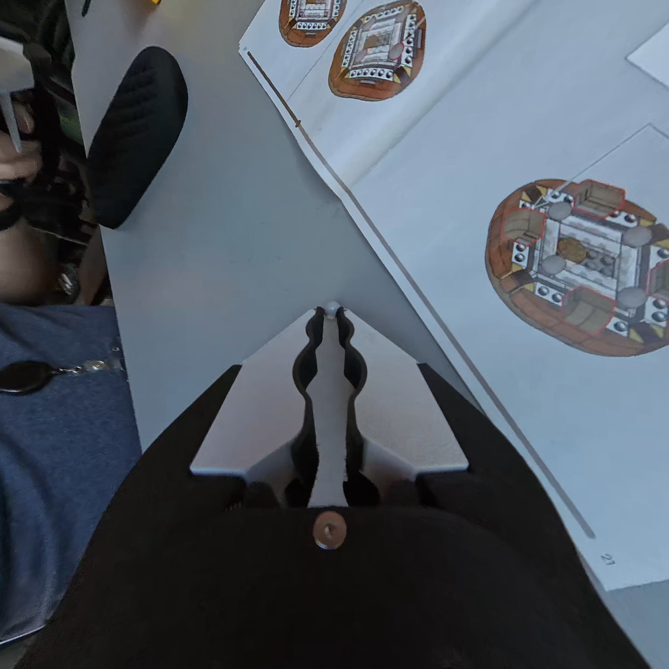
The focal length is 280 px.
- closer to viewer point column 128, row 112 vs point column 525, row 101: point column 525, row 101
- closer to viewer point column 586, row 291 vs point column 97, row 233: point column 586, row 291
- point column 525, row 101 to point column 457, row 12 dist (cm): 4.9
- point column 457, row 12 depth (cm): 12.1
